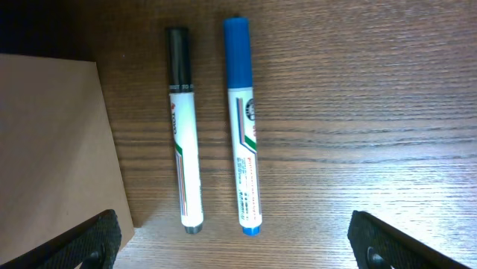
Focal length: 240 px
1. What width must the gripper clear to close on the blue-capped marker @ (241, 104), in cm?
About 1.5 cm.
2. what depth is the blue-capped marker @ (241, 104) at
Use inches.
About 5.7 in.
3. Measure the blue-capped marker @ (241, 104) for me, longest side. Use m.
About 0.138 m.
